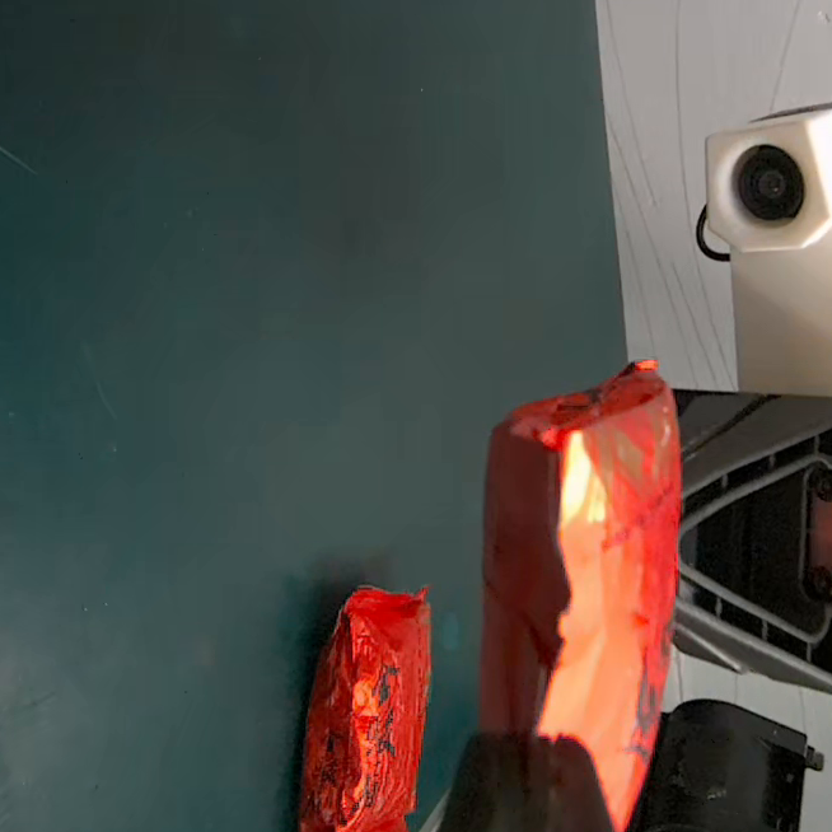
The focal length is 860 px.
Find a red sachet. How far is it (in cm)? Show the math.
Location: (378, 660)
Opposite edges: (307, 734), (419, 746)
Apparent size = √((419 - 307)² + (746 - 734)²) = 113 px
Real size ≈ 4.4 cm
Distance = focal length · real size / apparent size = 860 · 4.4 / 113 = 33.5 cm
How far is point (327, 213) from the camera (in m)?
0.34
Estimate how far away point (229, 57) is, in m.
0.29
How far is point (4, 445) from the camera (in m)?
0.22
